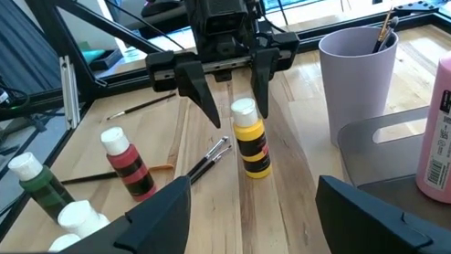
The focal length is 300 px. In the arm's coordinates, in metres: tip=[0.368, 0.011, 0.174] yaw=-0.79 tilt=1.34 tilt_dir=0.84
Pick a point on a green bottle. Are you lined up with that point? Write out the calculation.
Green bottle: pixel (40, 184)
Where the gripper would land if lowered vertically: below the picture
Offset right in the picture: about -0.262 m
Offset up in the picture: about 0.165 m
Picture right, in the arm's axes = (cos(yaw), sin(yaw)) = (cos(-0.79), sin(-0.79)) = (0.704, -0.710)
Picture up, in the arm's axes = (-sin(yaw), cos(yaw)) = (0.710, 0.704)
Move = offset right * picture right + offset up * picture up = -0.262 * (0.704, -0.710) + 0.165 * (0.710, 0.704) = (-0.067, 0.302) m
Goal = tip + move = (0.368, 0.011) + (-0.067, 0.302) = (0.301, 0.313) m
Length of the move = sqrt((-0.067)^2 + 0.302^2) = 0.309 m
Lined up (within 0.02 m)? 0.309 >= 0.02, so no
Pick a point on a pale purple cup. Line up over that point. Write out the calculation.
Pale purple cup: pixel (357, 70)
Where the gripper would land if lowered vertically: below the picture
Offset right in the picture: about 0.100 m
Offset up in the picture: about 0.190 m
Picture right, in the arm's axes = (cos(yaw), sin(yaw)) = (cos(-0.79), sin(-0.79)) = (0.704, -0.710)
Picture up, in the arm's axes = (-sin(yaw), cos(yaw)) = (0.710, 0.704)
Move = offset right * picture right + offset up * picture up = 0.100 * (0.704, -0.710) + 0.190 * (0.710, 0.704) = (0.205, 0.063) m
Goal = tip + move = (0.368, 0.011) + (0.205, 0.063) = (0.573, 0.074) m
Length of the move = sqrt(0.205^2 + 0.063^2) = 0.214 m
Lined up before the move (within 0.02 m)? 0.214 >= 0.02, so no
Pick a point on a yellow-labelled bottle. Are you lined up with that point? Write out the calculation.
Yellow-labelled bottle: pixel (247, 122)
Where the gripper would land if lowered vertically: below the picture
Offset right in the picture: about -0.016 m
Offset up in the picture: about 0.187 m
Picture right, in the arm's axes = (cos(yaw), sin(yaw)) = (cos(-0.79), sin(-0.79)) = (0.704, -0.710)
Picture up, in the arm's axes = (-sin(yaw), cos(yaw)) = (0.710, 0.704)
Move = offset right * picture right + offset up * picture up = -0.016 * (0.704, -0.710) + 0.187 * (0.710, 0.704) = (0.122, 0.143) m
Goal = tip + move = (0.368, 0.011) + (0.122, 0.143) = (0.490, 0.154) m
Length of the move = sqrt(0.122^2 + 0.143^2) = 0.188 m
Lined up (within 0.02 m)? 0.188 >= 0.02, so no
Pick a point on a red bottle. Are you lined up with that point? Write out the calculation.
Red bottle: pixel (124, 157)
Where the gripper would land if lowered vertically: below the picture
Offset right in the picture: about -0.160 m
Offset up in the picture: about 0.181 m
Picture right, in the arm's axes = (cos(yaw), sin(yaw)) = (cos(-0.79), sin(-0.79)) = (0.704, -0.710)
Picture up, in the arm's axes = (-sin(yaw), cos(yaw)) = (0.710, 0.704)
Move = offset right * picture right + offset up * picture up = -0.160 * (0.704, -0.710) + 0.181 * (0.710, 0.704) = (0.016, 0.241) m
Goal = tip + move = (0.368, 0.011) + (0.016, 0.241) = (0.384, 0.252) m
Length of the move = sqrt(0.016^2 + 0.241^2) = 0.242 m
Lined up (within 0.02 m)? 0.242 >= 0.02, so no
